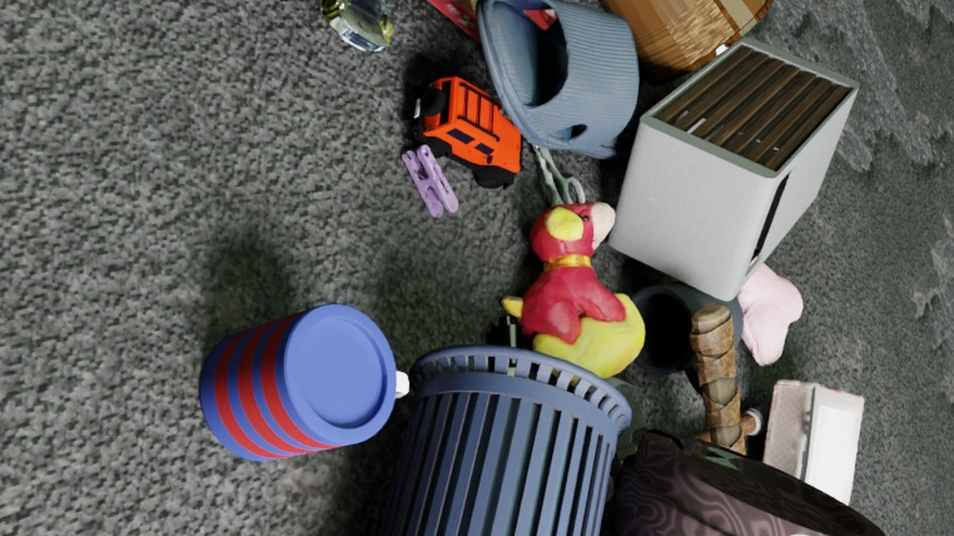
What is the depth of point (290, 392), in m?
0.60
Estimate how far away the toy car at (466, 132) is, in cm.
80.2
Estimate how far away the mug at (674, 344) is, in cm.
93.1
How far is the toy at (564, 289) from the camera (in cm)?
83.8
